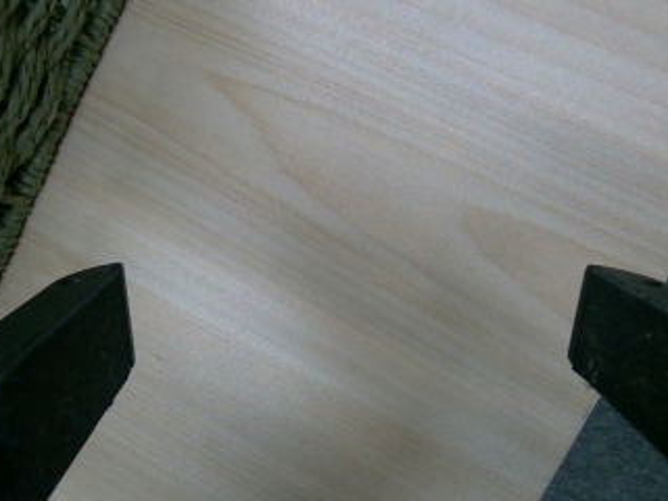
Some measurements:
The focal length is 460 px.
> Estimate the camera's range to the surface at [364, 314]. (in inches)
About 5.4 inches.
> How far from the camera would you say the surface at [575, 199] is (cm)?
Maybe 13.1 centimeters.
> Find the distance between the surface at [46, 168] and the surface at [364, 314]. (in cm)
11.1 centimeters or so.
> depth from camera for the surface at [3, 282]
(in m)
Roughly 0.146 meters.
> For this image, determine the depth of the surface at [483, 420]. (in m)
The depth is 0.136 meters.
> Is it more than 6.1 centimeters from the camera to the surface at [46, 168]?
yes
